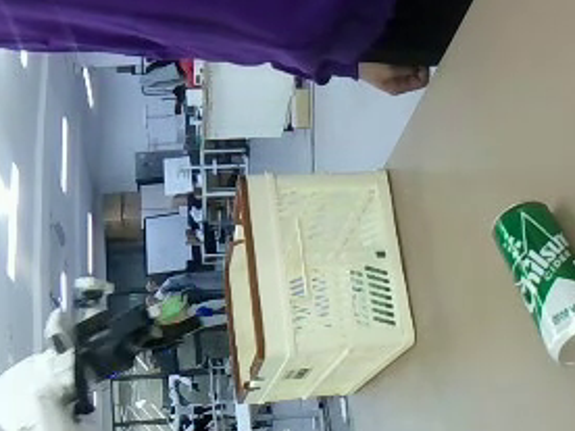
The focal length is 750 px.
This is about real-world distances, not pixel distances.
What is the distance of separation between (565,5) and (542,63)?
6.2 cm

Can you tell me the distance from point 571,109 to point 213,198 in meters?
4.861

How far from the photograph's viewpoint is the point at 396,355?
1014 mm

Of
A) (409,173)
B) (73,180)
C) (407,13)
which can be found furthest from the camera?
(73,180)

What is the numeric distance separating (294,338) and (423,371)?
0.560ft

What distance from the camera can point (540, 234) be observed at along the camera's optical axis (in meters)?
0.554

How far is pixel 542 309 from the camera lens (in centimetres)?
52.2

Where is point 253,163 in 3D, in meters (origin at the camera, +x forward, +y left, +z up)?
(5.479, 0.253, 0.386)

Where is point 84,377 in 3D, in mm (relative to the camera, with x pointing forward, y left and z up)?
(1025, 293, -226)

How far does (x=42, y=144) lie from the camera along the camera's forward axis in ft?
17.637

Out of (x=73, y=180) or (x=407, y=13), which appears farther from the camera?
(x=73, y=180)

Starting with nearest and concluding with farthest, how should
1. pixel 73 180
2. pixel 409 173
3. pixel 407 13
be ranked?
pixel 407 13 → pixel 409 173 → pixel 73 180

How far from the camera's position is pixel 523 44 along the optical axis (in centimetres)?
62.9

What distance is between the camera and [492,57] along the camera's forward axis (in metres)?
0.691

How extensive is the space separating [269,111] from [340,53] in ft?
12.772

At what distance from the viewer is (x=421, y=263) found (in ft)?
2.986

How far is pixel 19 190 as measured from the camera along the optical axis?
5.233 metres

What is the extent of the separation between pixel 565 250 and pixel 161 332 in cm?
66.9

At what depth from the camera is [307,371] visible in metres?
1.025

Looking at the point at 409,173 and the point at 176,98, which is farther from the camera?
the point at 176,98

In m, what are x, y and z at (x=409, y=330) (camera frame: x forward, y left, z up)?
(0.950, -0.157, -0.147)

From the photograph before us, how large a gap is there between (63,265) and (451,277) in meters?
4.667
